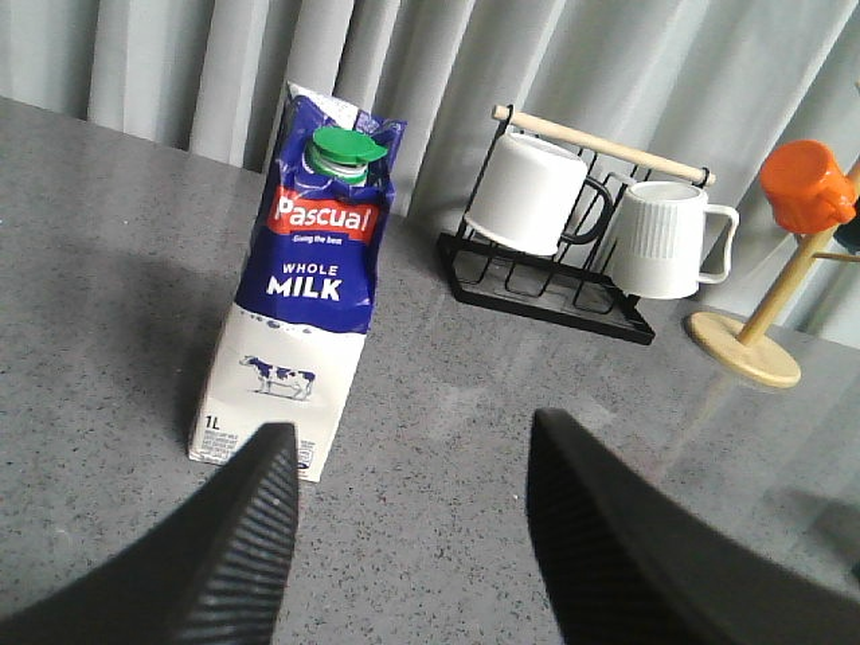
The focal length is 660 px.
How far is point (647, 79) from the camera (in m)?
0.74
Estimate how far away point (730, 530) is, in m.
0.48
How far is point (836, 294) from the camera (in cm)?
92.7
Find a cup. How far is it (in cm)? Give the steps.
Position in the image: (661, 214)
Opposite edges: (666, 299), (683, 184)
Size in the image = √((683 - 666)² + (299 - 184)²) = 116 px
Physical size ≈ 11.3 cm
Distance = focal length × physical size / size in the image = 660 × 11.3 / 116 = 64.3 cm
